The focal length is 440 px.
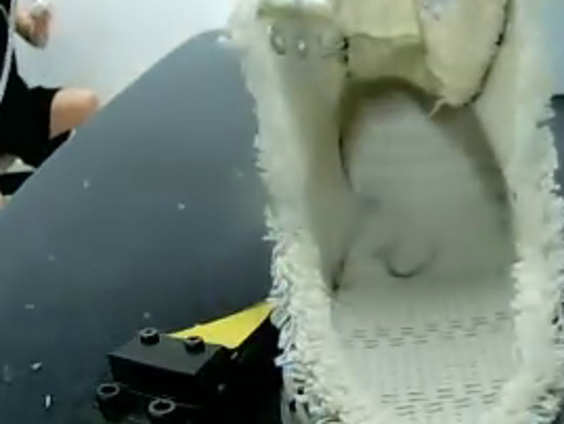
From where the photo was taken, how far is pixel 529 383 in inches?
2.86

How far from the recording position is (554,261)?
82 mm

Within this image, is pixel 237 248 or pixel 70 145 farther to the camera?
pixel 70 145

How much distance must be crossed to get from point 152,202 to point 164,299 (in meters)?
0.077

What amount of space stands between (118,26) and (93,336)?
1645 mm

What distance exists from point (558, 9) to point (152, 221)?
325mm

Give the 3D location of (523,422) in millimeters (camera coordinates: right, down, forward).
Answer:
(41, 42, 68)

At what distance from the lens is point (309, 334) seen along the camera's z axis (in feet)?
0.294

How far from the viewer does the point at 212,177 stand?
0.246 meters

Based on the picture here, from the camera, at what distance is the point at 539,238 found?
0.282 ft

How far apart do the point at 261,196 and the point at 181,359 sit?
0.470 feet

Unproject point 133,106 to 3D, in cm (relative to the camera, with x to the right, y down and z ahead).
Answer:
(-13.8, -8.7, 37.7)

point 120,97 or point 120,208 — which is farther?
point 120,97

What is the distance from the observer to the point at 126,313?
6.38 inches

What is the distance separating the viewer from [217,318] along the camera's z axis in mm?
157

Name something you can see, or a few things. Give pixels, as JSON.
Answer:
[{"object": "bare shoe", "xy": [411, 265]}]

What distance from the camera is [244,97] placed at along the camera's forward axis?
14.31 inches
